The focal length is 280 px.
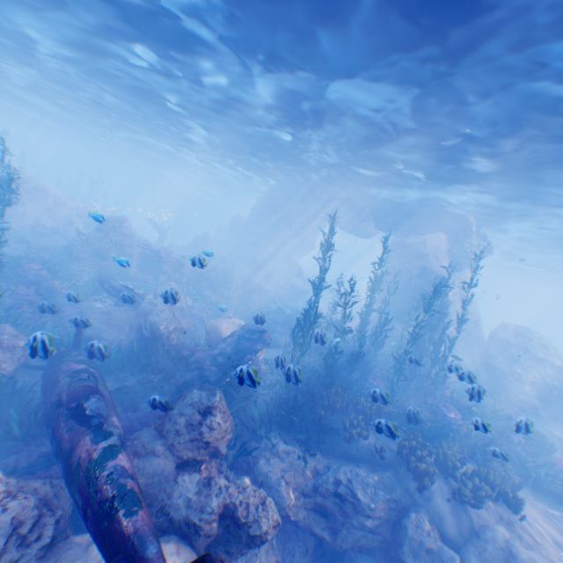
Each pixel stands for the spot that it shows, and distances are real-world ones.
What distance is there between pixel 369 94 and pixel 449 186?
10019 millimetres

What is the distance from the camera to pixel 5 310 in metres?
11.4

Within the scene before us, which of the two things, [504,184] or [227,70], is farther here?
[504,184]

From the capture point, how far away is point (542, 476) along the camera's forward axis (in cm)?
1117

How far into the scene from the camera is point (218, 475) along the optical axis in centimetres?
611

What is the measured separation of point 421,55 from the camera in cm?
827

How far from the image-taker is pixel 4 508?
441 cm

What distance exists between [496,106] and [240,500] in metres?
13.5

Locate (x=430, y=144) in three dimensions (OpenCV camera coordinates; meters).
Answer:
(7.01, -6.43, 13.23)

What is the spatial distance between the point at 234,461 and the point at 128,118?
2809 cm

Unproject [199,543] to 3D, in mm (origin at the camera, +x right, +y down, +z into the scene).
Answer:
(-1552, 4939, 5312)

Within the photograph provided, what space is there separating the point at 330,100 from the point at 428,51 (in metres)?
4.75

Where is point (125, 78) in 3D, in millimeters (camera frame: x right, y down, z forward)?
(-9109, -11829, 16422)

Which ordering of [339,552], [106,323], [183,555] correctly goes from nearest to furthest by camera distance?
[183,555], [339,552], [106,323]

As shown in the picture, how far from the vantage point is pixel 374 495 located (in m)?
8.35

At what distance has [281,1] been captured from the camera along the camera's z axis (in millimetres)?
7883

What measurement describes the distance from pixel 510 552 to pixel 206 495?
328 inches

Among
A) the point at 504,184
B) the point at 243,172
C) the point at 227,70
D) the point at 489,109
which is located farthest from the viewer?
the point at 243,172

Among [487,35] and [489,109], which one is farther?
[489,109]

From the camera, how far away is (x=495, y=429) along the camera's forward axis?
13.3 metres

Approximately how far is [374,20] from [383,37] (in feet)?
2.01

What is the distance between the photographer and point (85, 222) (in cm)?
2667
